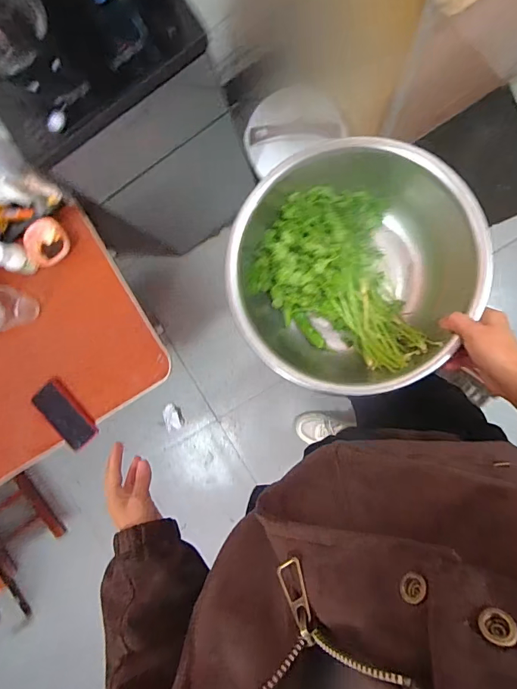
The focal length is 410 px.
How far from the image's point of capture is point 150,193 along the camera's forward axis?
3.558 ft

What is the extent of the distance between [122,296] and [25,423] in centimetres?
39.9

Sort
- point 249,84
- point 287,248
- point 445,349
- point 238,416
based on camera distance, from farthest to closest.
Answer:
point 238,416 → point 249,84 → point 287,248 → point 445,349

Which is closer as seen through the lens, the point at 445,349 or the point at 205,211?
the point at 445,349

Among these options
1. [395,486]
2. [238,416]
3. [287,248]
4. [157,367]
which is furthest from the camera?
[238,416]

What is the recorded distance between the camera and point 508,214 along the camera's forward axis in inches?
47.52

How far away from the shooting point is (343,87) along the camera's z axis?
3.057ft

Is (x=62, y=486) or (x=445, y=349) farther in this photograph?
(x=62, y=486)

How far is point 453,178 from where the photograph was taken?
43.9 centimetres

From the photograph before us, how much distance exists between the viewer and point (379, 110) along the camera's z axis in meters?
0.86

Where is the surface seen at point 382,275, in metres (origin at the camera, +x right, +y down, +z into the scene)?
(0.171, -0.096, 0.559)

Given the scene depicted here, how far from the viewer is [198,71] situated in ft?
3.27

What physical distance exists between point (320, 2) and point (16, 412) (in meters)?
1.12

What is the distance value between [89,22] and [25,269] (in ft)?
1.58

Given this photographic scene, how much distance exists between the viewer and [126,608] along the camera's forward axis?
1.390 feet

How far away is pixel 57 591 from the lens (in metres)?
1.44

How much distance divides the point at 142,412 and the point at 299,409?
0.51 meters

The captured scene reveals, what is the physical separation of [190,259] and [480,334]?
988 mm

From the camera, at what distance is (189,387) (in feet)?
4.43

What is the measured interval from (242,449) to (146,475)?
85.5 cm

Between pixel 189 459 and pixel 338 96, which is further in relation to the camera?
pixel 189 459

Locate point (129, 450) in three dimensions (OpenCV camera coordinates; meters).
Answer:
(-0.420, 0.347, 1.322)

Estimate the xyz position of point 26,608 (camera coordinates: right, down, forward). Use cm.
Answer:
(-80.3, 91.4, 140.2)
